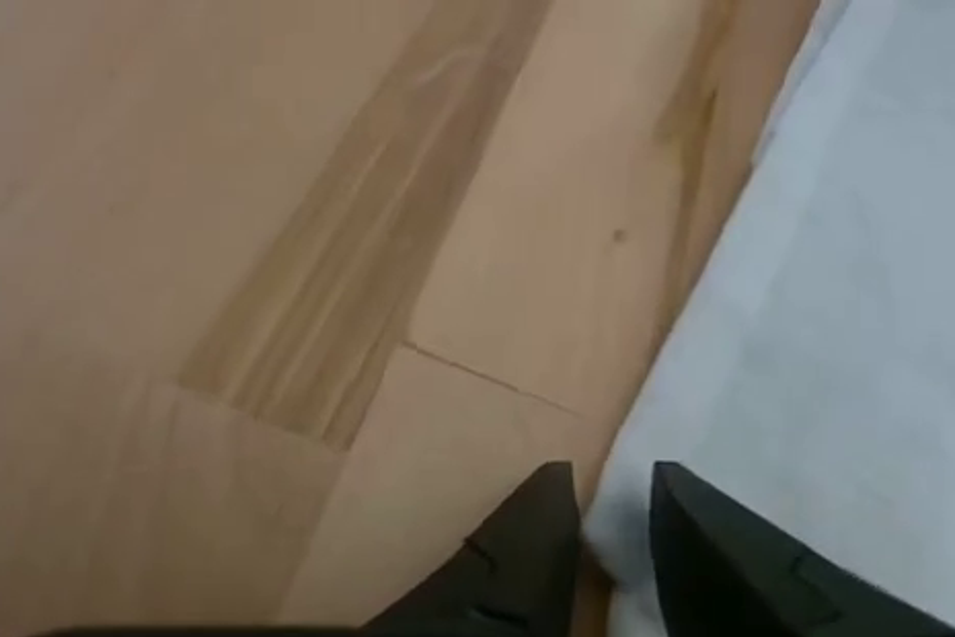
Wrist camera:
How should I move, left or right, to get my gripper in line with the cloth at x=925, y=383?
Answer: right
How far does the arm still need to advance before the fingertips are even with the cloth at x=925, y=383, in inches? Leave out the unit.
Answer: 1.4
